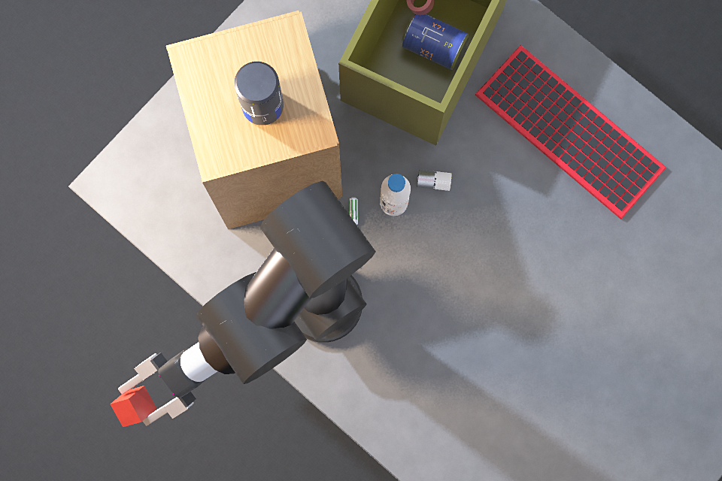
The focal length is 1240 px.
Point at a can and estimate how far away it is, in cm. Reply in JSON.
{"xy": [259, 92], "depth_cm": 182.3}
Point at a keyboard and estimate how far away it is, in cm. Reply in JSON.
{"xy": [571, 131], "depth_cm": 231.9}
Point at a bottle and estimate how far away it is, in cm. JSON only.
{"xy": [395, 195], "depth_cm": 217.4}
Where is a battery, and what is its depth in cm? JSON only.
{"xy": [434, 179], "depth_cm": 228.6}
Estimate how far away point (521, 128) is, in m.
2.324
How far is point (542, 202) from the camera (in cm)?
231.2
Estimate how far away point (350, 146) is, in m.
2.331
